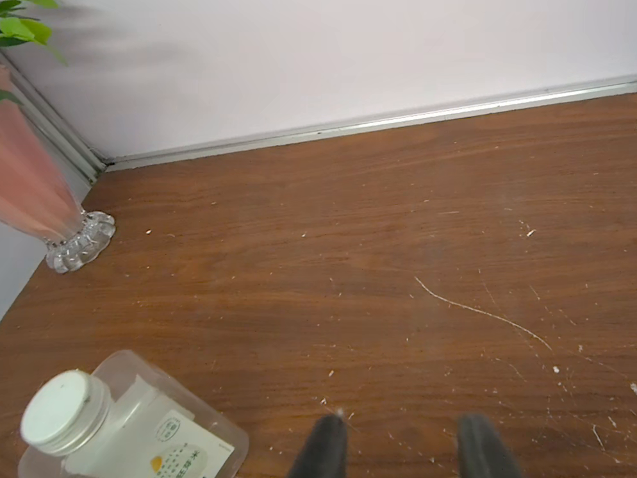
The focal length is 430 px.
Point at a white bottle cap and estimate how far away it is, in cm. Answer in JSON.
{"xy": [69, 405], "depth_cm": 24.4}
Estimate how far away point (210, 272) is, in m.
0.499
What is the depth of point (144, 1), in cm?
55.7
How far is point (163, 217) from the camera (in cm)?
58.6
